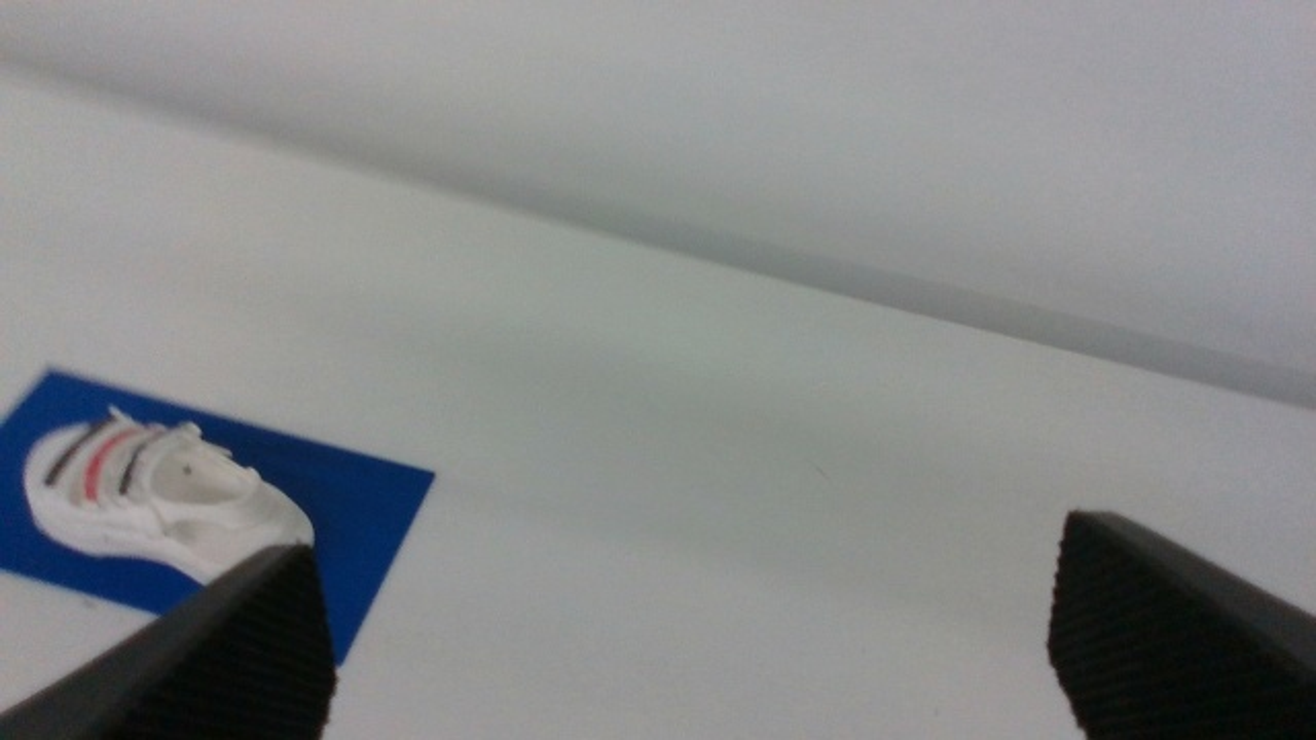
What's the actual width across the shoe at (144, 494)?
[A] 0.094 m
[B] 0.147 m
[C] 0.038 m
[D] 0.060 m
[D] 0.060 m
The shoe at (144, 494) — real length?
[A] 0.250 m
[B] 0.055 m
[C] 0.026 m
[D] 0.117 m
[D] 0.117 m
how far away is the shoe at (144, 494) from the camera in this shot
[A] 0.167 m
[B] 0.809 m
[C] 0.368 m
[C] 0.368 m
